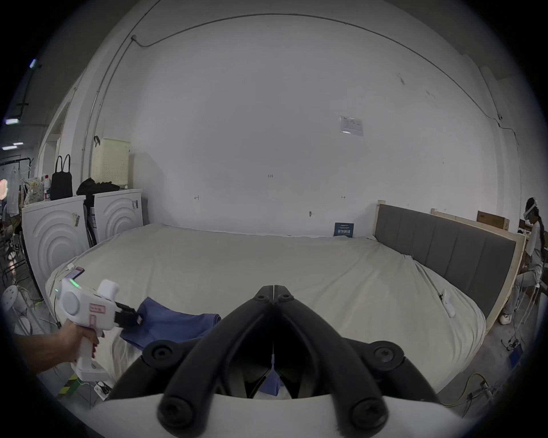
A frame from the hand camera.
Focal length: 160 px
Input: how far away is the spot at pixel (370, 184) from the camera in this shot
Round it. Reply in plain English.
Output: The camera is 1.2 metres from the spot at pixel (370, 184).
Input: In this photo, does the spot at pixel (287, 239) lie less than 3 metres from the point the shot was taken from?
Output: Yes
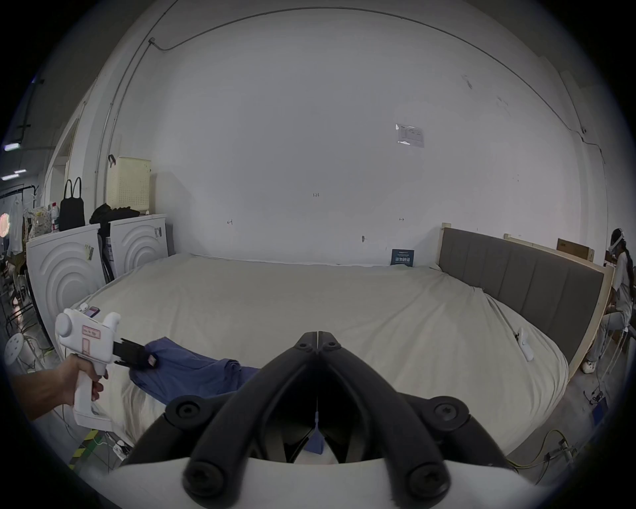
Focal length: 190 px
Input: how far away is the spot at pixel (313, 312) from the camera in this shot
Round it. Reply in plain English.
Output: The camera is 0.6 metres from the spot at pixel (313, 312).
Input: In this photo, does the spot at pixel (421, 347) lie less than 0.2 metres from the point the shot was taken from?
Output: No
